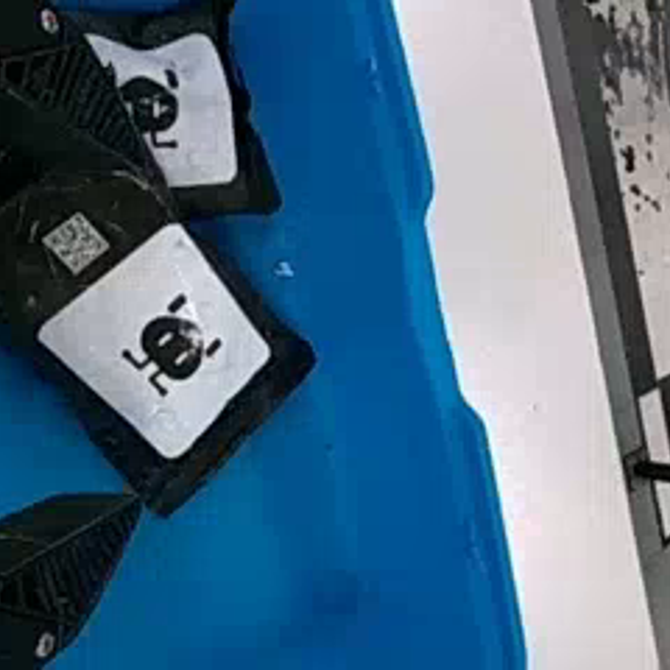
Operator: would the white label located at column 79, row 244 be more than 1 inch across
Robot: No
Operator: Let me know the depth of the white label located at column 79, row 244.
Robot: 7.1 inches
